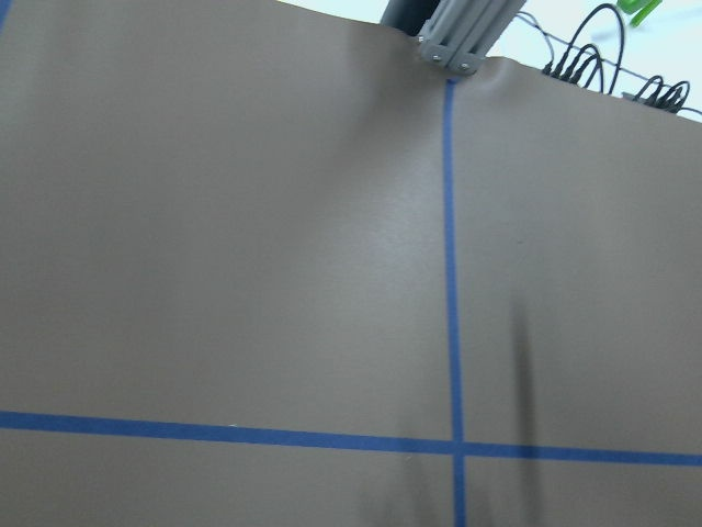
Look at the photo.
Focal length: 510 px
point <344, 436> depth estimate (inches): 14.2
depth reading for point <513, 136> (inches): 21.3
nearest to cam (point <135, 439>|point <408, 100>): point <135, 439>
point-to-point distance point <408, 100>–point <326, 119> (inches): 3.8
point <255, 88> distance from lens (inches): 17.8
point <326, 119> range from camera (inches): 18.3
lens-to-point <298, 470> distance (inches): 13.5
